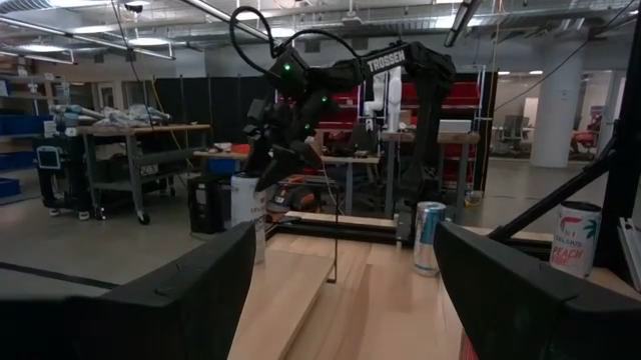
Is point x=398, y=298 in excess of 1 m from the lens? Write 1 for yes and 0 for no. 0
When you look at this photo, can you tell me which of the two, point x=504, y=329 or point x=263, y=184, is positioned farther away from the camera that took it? point x=263, y=184
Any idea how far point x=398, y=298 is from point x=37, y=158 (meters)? 4.56
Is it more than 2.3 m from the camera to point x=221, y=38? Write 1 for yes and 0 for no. 1
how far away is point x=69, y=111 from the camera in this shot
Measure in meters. 3.69
